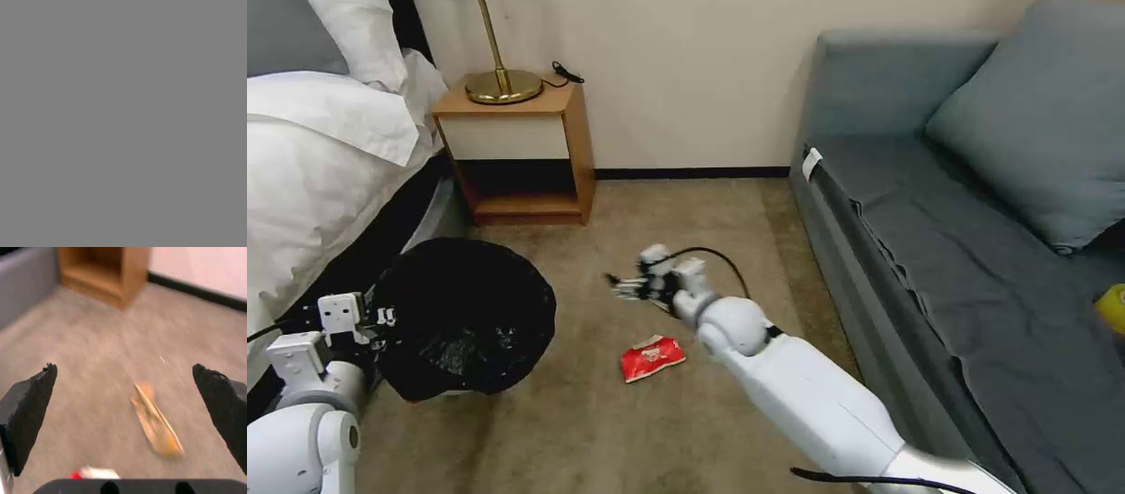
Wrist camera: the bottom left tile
> Can you estimate how wide the gold-brown wrapper @ (156, 425) actually is?
about 6.7 cm
